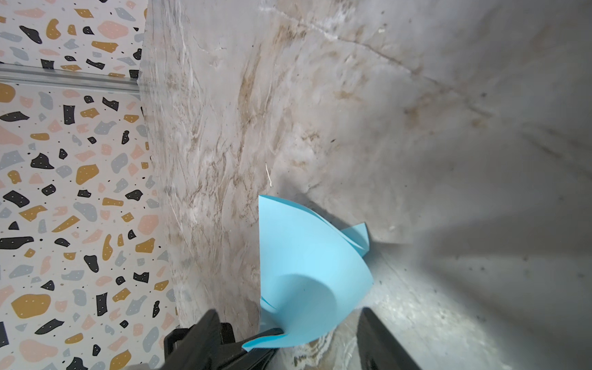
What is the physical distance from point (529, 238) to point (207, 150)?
29.7 cm

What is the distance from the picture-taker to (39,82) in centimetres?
59.2

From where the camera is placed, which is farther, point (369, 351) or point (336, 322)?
point (336, 322)

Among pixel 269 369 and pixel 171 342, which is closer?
pixel 171 342

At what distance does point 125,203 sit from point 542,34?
847 millimetres

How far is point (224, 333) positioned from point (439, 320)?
0.735 feet

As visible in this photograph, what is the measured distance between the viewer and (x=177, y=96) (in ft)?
1.218

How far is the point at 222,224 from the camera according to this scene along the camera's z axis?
284 mm

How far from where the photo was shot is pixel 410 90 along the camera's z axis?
99 millimetres

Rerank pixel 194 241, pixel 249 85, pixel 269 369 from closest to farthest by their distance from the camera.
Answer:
pixel 249 85
pixel 269 369
pixel 194 241

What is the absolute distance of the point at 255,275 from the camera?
0.231 meters

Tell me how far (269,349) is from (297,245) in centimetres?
9.6

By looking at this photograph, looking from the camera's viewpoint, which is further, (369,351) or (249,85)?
(249,85)

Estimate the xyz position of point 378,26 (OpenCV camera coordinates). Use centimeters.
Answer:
(3.7, -6.7, 10.7)

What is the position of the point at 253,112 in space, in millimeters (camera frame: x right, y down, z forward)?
(-37, -58, 198)

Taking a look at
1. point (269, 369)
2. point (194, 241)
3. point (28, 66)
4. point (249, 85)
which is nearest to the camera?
point (249, 85)

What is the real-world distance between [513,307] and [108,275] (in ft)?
2.745

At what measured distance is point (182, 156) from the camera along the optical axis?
1.286 ft

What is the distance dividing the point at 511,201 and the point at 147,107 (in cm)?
73.6

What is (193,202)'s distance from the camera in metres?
0.375

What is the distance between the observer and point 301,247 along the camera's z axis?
0.157 m

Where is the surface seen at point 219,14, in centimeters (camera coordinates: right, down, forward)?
(-7.5, -15.6, 22.5)

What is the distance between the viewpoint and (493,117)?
0.263ft
